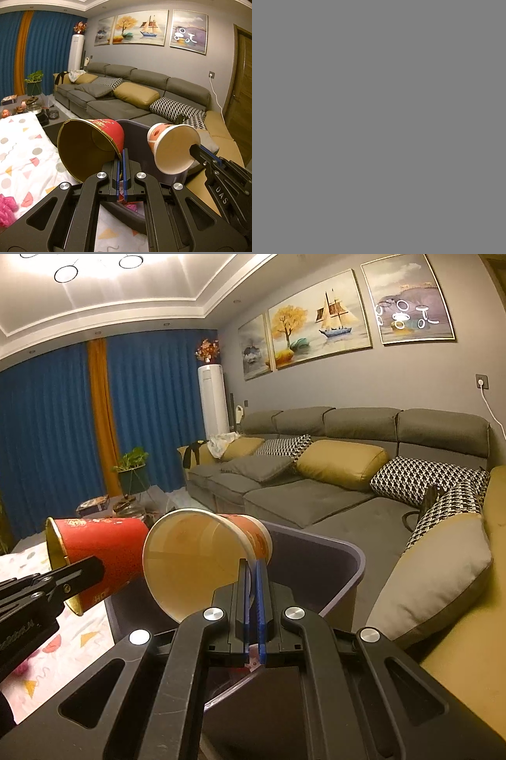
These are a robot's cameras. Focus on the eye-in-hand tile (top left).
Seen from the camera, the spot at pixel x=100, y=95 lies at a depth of 1.6 m.
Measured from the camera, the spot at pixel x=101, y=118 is 1.3 m away.
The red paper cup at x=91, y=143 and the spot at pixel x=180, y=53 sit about 1.9 m from each other.
